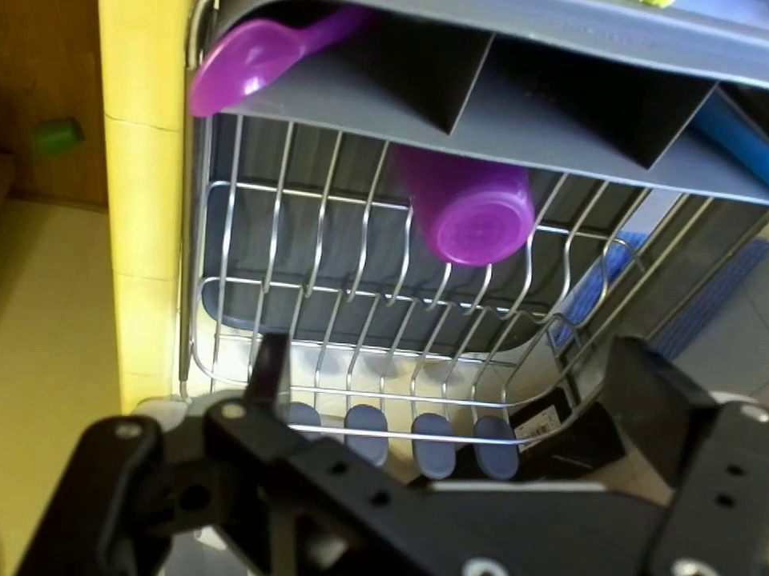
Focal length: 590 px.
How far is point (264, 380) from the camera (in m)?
0.130
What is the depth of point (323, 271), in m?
0.449
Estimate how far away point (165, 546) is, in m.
0.115
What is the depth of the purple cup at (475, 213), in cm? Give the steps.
Actual span ~ 6.5 cm
Edges: (411, 202), (534, 224)
Span in the image = sqrt((534 - 411)**2 + (224 - 202)**2) = 125 px
Depth = focal length * actual span / span in the image = 590 * 6.5 / 125 = 30.7 cm
